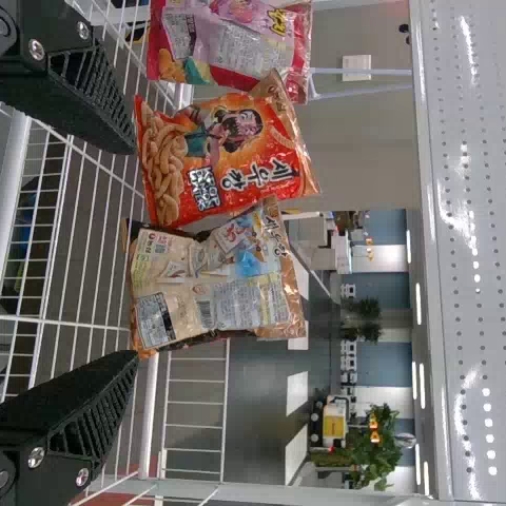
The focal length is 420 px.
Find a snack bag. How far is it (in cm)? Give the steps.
Pixel: (232, 150)
Opposite edges: (142, 164), (301, 136)
Span in pixels = √((301 - 142)² + (164 - 136)²) = 161 px
Real span ≈ 20.1 cm
Distance = focal length · real span / span in pixels = 420 · 20.1 / 161 = 52.4 cm
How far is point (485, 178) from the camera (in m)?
0.52
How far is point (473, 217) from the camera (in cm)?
50.7
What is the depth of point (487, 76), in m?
0.55
